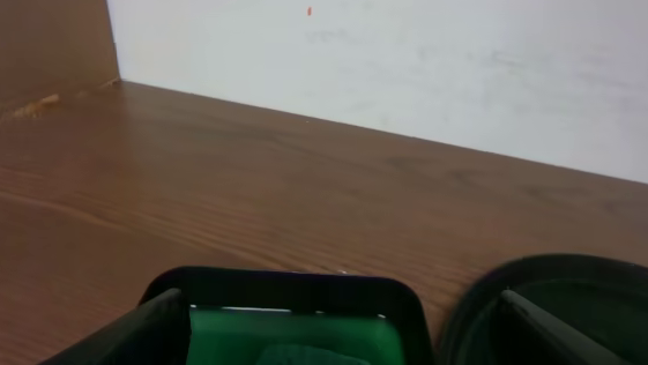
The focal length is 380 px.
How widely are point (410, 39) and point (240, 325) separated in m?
0.438

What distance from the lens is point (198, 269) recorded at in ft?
0.880

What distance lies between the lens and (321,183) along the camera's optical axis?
462 millimetres

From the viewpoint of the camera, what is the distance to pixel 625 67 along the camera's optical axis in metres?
0.477

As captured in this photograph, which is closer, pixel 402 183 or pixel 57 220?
pixel 57 220

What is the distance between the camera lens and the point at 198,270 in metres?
0.268

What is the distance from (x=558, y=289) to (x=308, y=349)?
0.241 metres

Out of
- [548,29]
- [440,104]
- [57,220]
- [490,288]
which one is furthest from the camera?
[440,104]

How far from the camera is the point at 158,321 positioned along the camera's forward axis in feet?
0.269

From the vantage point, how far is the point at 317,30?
1.817 ft

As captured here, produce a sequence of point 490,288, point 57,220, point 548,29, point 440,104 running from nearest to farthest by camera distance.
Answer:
point 490,288 < point 57,220 < point 548,29 < point 440,104

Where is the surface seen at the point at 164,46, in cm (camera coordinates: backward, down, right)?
(-63.0, -22.6, -26.5)

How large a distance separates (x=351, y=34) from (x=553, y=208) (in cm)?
36.4

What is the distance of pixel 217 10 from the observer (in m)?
0.576

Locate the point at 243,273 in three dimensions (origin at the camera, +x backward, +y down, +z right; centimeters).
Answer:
(-27.1, 6.5, -5.7)

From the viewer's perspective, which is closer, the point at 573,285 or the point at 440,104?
the point at 573,285

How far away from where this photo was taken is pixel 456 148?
583 mm

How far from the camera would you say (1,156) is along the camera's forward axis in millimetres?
446

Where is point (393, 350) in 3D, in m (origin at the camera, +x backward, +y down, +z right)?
(-0.266, 0.120, 0.050)

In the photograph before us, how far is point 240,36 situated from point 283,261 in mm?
398

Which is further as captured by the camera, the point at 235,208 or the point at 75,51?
the point at 75,51

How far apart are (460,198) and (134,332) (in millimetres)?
441

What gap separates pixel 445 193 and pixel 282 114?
0.992 ft
